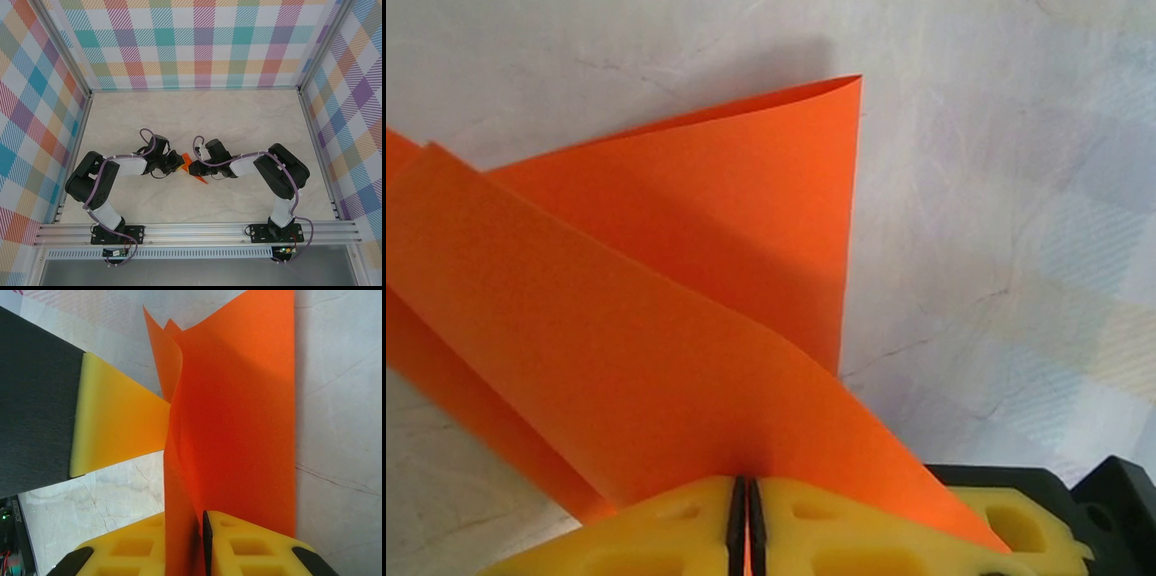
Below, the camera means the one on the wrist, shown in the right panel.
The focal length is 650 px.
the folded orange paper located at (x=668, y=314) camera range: 7.9cm
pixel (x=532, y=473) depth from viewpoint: 8.3cm
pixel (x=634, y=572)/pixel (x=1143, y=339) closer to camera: Pixel (x=634, y=572)
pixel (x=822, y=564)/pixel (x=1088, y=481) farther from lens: Pixel (x=1088, y=481)
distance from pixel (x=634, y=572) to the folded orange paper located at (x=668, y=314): 3.0cm
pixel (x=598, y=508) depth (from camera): 9.2cm
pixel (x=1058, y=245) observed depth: 22.3cm
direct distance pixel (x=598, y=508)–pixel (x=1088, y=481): 12.2cm
